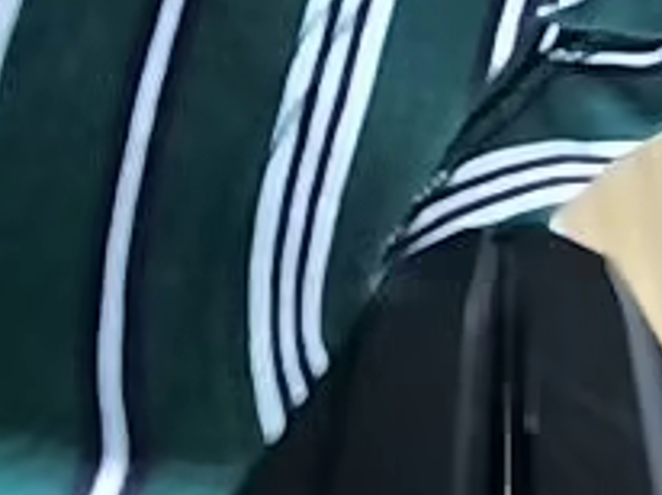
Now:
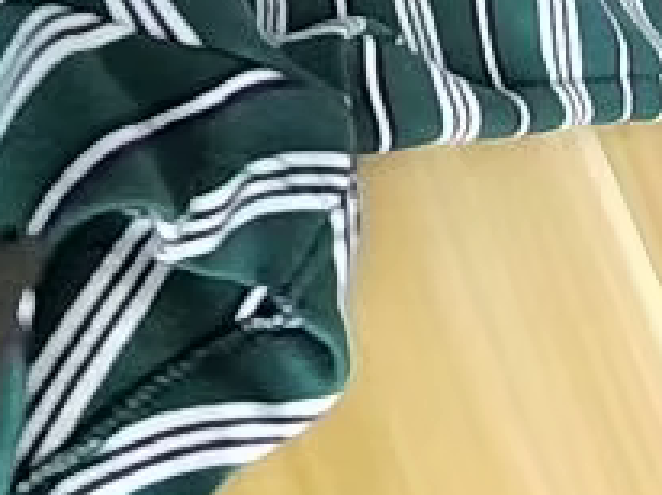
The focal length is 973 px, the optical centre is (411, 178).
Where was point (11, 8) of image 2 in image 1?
moved
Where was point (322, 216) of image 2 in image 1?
moved
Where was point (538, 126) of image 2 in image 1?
moved
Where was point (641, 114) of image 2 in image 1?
moved
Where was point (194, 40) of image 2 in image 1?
moved
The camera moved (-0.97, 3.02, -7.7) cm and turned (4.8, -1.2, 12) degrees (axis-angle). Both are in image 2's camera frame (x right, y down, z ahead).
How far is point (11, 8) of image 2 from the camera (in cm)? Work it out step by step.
In image 1: it moved, so can't triangulate
Depth by eye ≈ 15.9 cm
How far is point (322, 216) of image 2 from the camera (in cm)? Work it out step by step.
In image 1: it moved, so can't triangulate
Depth by eye ≈ 16.8 cm
